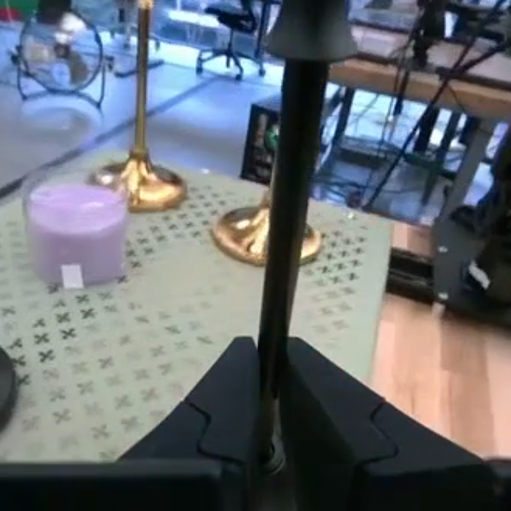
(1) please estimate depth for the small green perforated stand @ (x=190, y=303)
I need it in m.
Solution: approx. 0.257 m
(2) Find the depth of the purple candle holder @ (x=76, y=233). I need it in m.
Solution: approx. 0.239 m
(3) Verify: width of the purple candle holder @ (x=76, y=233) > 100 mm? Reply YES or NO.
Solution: NO
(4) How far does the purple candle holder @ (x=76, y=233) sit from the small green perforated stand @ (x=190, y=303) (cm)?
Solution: approx. 6.5 cm
